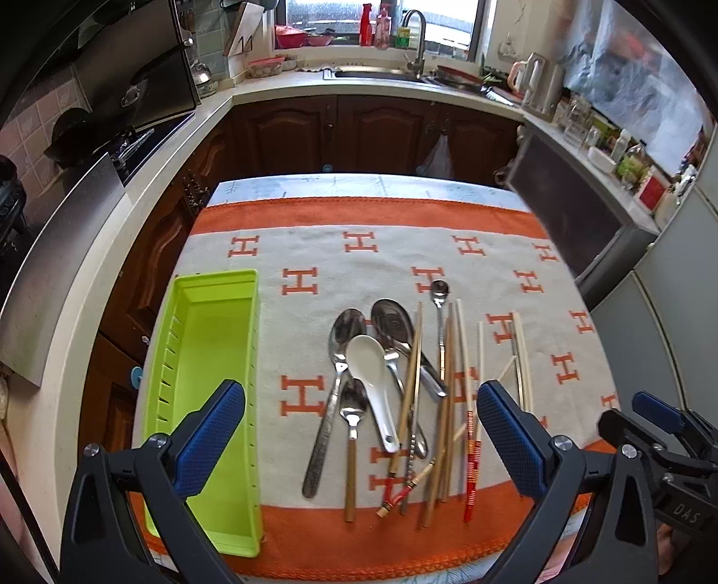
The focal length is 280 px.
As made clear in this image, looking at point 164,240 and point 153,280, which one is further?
point 164,240

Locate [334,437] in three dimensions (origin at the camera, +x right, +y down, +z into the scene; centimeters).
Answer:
(-2.4, 13.1, 25.2)

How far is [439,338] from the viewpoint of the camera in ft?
1.04

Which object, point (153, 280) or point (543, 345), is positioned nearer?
point (543, 345)

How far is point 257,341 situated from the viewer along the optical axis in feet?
0.99

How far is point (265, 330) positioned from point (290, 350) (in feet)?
0.13

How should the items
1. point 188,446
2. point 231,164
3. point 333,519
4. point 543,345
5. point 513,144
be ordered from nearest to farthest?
point 188,446, point 333,519, point 543,345, point 231,164, point 513,144

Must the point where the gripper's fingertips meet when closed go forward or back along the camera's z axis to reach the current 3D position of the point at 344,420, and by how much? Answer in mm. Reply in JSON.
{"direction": "forward", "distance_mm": 132}

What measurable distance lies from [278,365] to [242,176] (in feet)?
2.91

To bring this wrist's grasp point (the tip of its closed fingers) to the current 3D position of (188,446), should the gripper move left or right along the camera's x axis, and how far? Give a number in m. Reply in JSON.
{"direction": "left", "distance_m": 0.053}

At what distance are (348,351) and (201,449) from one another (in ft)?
0.72

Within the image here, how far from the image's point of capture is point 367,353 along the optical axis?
11.34 inches

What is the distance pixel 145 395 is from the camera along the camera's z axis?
0.25 m

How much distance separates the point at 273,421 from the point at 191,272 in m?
0.25

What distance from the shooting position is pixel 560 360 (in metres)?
0.31

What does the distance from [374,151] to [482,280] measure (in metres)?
0.77

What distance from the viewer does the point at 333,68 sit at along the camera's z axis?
35.66 inches

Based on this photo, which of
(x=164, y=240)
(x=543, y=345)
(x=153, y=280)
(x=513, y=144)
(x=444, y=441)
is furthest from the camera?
(x=513, y=144)

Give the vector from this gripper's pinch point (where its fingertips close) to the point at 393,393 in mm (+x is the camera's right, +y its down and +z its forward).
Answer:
(38, 58, 150)

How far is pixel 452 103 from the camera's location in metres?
0.75

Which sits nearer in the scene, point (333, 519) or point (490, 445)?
point (333, 519)

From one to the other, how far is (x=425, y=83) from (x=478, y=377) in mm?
1050

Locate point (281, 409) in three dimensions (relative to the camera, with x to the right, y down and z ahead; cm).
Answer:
(-7.9, 10.7, 26.4)

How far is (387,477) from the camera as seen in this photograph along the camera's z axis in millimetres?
231

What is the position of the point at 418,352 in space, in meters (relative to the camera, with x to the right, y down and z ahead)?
(0.066, 0.052, 0.295)

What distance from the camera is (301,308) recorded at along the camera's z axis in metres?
0.33

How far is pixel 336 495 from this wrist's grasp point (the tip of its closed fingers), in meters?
0.17
